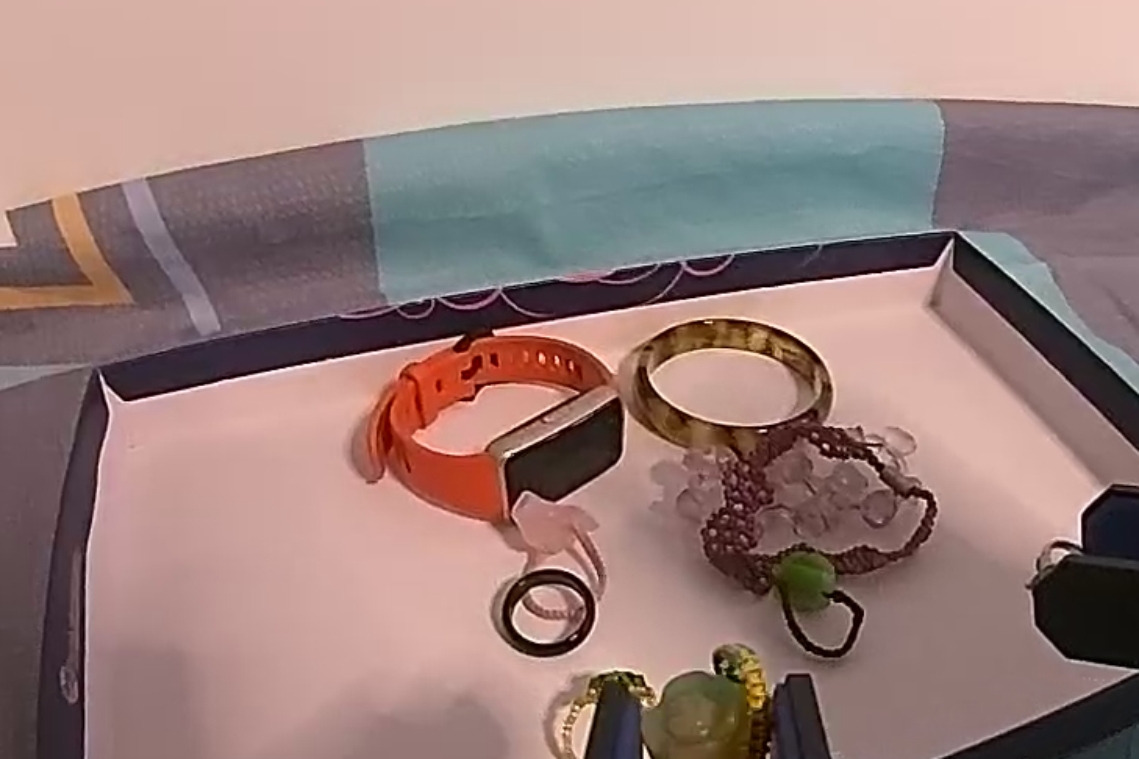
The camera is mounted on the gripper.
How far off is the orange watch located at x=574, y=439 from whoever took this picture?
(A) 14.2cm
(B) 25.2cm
B
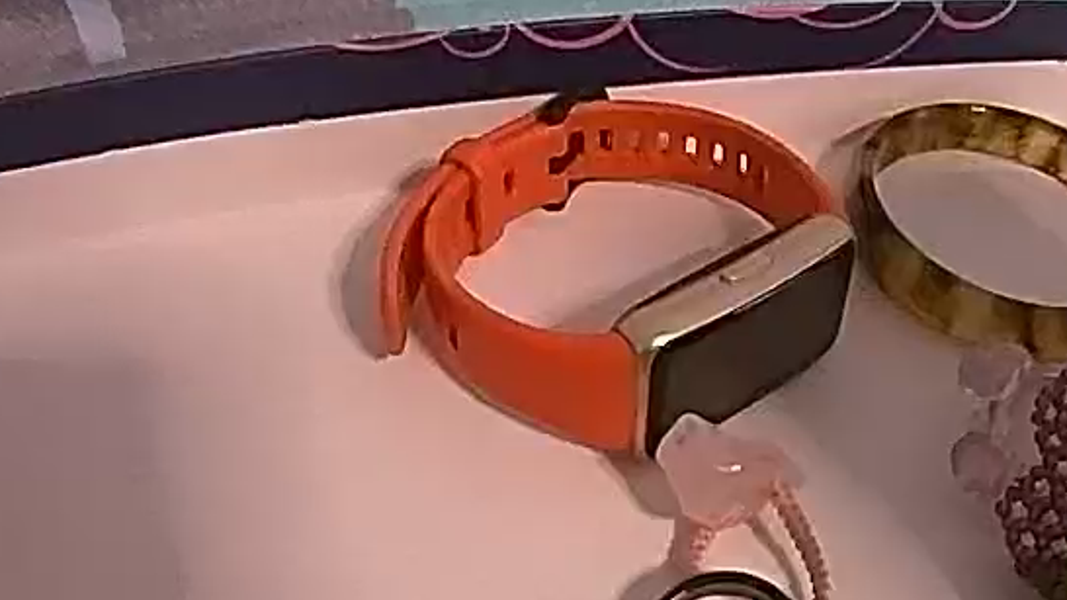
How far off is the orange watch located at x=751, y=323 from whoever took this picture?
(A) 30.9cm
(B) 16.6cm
B
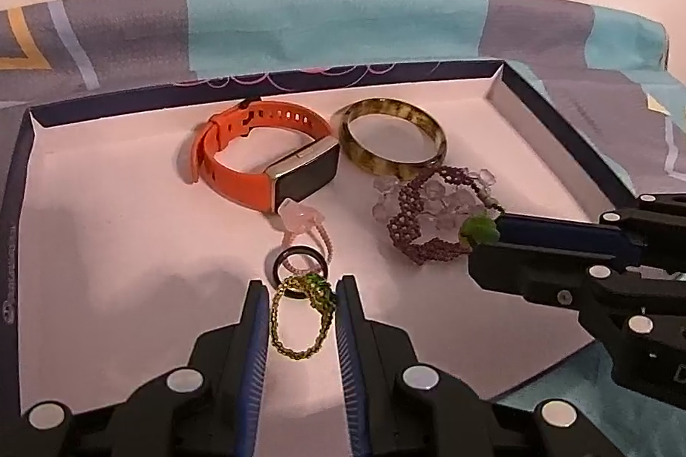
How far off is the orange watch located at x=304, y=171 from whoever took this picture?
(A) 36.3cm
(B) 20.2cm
B
